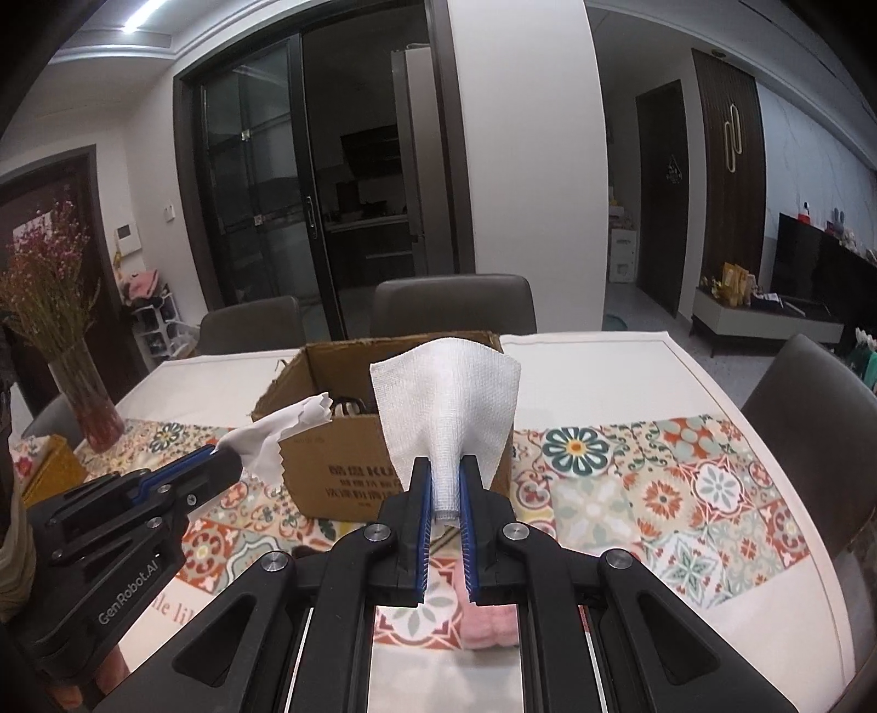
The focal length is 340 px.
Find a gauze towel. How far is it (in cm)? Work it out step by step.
Pixel: (445, 397)
Opposite edges: (385, 443), (513, 416)
Size in the image = sqrt((513 - 385)**2 + (443 - 416)**2) = 131 px
Actual size ~ 5.4 cm
Depth = focal length * actual size / size in the image = 340 * 5.4 / 131 = 14.0 cm
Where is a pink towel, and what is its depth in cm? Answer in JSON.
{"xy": [485, 627], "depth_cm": 20.3}
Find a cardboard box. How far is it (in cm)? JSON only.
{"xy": [339, 474], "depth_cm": 29.7}
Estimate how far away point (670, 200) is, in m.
2.180
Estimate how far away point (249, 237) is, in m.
1.528
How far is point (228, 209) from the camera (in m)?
1.440
